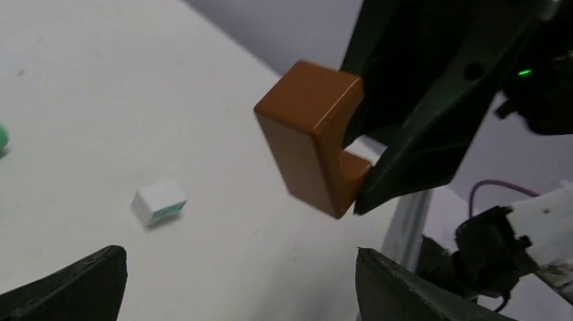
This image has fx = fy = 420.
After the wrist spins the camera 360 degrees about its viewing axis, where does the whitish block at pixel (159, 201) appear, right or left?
left
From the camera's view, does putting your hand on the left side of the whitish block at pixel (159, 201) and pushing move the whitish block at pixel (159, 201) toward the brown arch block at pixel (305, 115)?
yes
